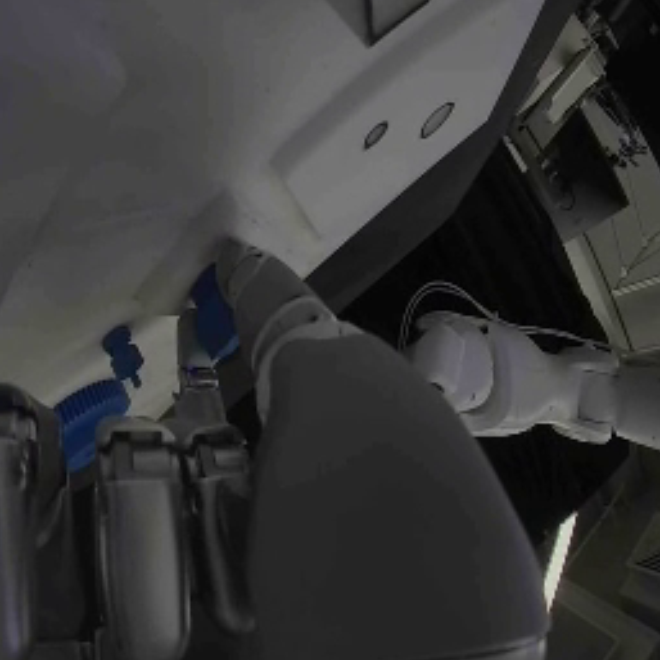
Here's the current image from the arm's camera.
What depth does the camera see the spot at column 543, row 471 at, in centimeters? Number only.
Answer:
119.9
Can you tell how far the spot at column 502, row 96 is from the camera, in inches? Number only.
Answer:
10.0
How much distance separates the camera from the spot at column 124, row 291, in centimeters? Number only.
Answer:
11.4
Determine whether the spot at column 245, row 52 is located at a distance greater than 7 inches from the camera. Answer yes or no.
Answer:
No
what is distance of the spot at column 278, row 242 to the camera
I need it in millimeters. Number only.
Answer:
181
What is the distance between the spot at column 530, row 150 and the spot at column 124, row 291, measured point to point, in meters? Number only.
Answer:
1.631
